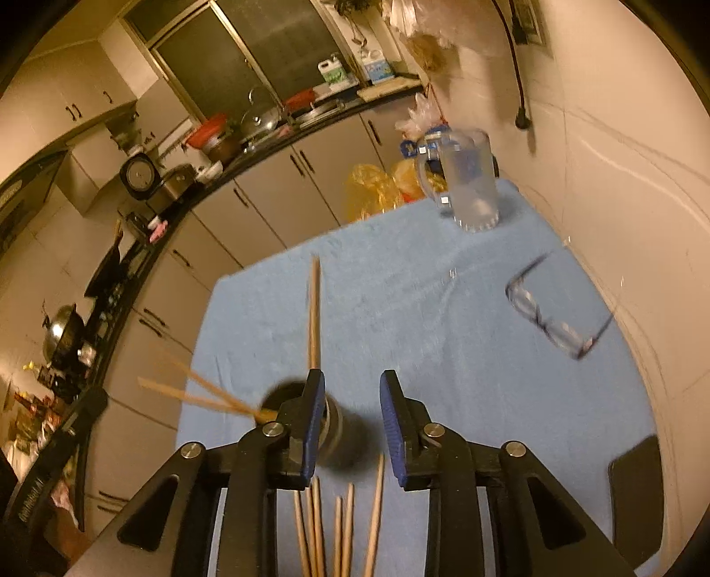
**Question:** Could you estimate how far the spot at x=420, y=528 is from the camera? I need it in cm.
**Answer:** 19.7

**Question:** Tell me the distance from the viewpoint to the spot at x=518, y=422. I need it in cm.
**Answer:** 22.3

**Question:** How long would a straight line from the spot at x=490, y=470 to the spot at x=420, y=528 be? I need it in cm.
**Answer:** 21.8

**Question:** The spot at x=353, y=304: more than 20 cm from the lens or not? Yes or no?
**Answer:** yes

